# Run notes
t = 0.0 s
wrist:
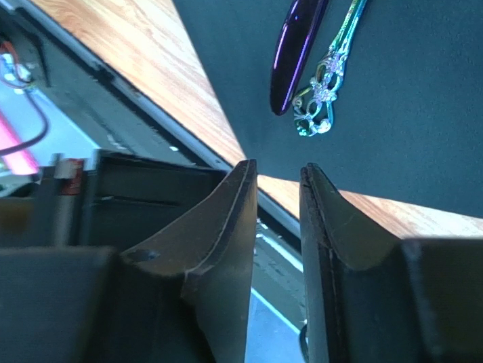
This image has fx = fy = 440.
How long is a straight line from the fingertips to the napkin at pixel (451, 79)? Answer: 82 millimetres
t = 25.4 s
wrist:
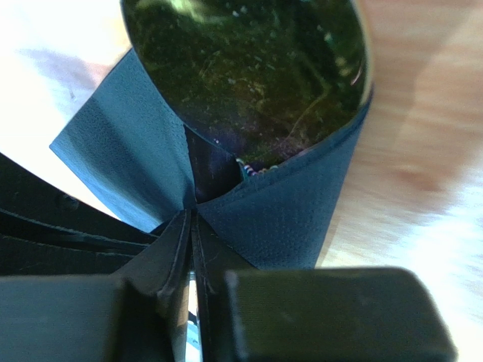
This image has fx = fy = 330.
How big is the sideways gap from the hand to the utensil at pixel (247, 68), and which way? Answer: 13 millimetres right
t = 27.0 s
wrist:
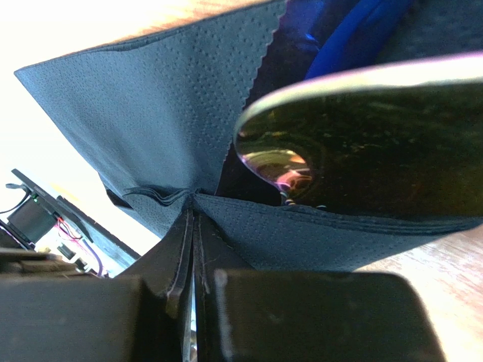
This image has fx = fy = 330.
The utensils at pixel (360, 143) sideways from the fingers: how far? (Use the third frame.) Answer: 37 millimetres right
